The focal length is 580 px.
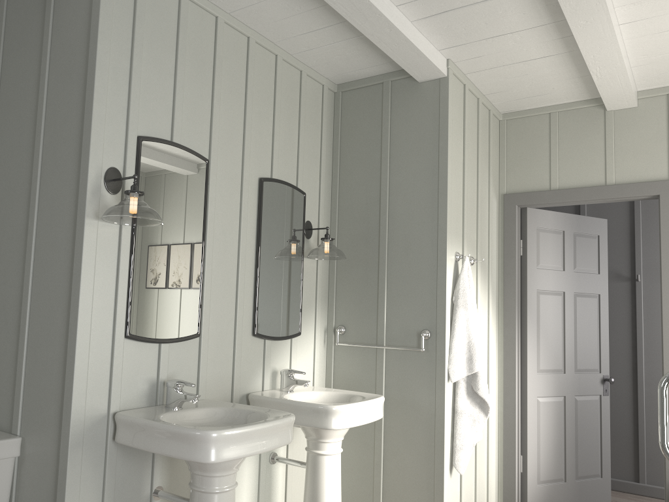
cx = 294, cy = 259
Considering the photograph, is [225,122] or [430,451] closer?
[225,122]

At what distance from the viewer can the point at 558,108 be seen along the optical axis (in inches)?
153

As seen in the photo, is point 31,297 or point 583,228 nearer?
point 31,297

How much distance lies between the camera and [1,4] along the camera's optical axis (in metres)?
2.73

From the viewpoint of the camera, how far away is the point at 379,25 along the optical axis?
2745 millimetres

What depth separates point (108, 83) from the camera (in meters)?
2.29

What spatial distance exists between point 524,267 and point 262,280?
1.99 metres

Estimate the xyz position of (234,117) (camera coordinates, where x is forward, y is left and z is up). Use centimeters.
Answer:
(292, 30, 72)

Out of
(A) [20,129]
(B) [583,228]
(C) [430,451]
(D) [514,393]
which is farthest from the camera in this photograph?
(B) [583,228]

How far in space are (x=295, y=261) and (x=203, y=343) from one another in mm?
838

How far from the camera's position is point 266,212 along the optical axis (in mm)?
3078

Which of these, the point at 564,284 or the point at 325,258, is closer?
the point at 325,258

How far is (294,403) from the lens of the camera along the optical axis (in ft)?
8.91

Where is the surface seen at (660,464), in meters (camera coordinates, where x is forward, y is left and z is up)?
(4.46, -2.83, -1.58)

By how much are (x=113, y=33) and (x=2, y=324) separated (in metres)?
1.30

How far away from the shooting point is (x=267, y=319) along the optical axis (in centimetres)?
306

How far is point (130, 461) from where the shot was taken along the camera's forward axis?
2341mm

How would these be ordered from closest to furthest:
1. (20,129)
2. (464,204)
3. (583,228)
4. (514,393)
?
(20,129), (464,204), (514,393), (583,228)

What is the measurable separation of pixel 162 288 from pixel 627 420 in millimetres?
4046

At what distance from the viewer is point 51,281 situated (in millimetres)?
2288

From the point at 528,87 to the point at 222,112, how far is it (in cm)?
204

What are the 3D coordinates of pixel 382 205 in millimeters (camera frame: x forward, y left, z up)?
(3441, -527, 324)

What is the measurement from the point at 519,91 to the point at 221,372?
2.59 metres
